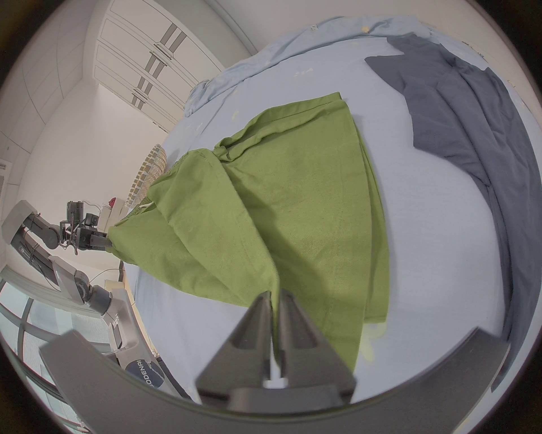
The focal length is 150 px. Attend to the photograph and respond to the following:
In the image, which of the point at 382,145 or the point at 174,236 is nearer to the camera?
the point at 382,145

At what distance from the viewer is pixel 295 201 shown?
5.13 inches

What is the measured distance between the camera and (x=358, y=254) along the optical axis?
0.09 meters

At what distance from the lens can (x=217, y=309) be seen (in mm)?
143

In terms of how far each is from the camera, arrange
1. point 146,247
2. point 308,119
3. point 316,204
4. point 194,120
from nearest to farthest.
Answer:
point 316,204 < point 308,119 < point 146,247 < point 194,120

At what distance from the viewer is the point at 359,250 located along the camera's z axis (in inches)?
3.44

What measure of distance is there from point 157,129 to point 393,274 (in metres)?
2.84

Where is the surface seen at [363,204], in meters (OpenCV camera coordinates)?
(0.070, -0.009, 0.097)

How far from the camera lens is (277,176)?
6.04 inches

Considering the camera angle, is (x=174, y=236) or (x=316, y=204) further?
(x=174, y=236)

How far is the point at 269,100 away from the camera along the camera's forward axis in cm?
26.3

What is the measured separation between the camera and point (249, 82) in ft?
1.34

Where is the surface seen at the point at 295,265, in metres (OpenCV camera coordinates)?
(0.019, 0.036, 0.105)

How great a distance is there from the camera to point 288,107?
18.0 centimetres

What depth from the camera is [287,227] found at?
0.12m

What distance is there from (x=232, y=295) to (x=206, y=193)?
137 mm

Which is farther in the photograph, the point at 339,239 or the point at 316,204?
the point at 316,204

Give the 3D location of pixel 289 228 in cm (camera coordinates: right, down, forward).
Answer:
(1.6, 1.0, 12.1)

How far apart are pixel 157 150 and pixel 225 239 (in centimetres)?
52.1

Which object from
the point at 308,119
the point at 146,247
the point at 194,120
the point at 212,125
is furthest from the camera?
the point at 194,120

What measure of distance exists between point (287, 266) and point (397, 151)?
0.483 ft

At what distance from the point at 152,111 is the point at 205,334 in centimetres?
248.2

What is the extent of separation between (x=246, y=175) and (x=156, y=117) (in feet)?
7.89
